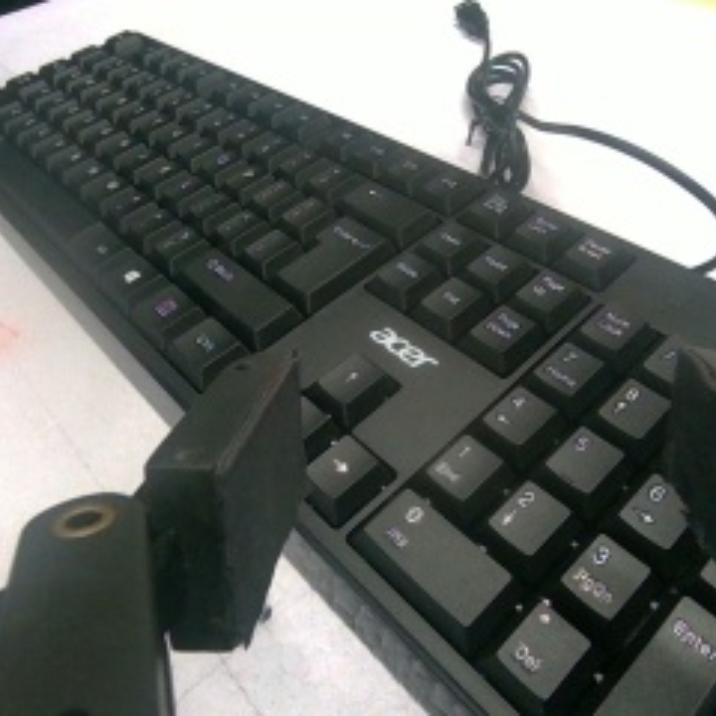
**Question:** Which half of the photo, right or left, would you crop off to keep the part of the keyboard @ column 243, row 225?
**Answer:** Right.

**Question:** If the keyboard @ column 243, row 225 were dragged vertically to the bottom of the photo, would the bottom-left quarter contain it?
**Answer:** Yes.

